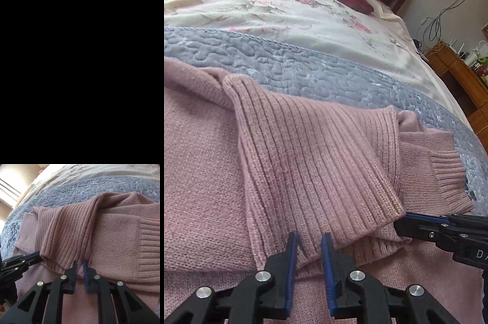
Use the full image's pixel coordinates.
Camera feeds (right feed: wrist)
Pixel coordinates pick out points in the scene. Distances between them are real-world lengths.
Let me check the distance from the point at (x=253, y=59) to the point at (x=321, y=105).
Roughly 13.7 centimetres in a straight line.
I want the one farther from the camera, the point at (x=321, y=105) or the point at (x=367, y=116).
I'd go with the point at (x=367, y=116).
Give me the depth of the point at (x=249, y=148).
The point at (x=249, y=148) sits about 11.6 centimetres away.
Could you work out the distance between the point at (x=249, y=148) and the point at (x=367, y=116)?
They're about 12.9 centimetres apart.
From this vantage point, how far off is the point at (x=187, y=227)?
It's 8.1 centimetres away.
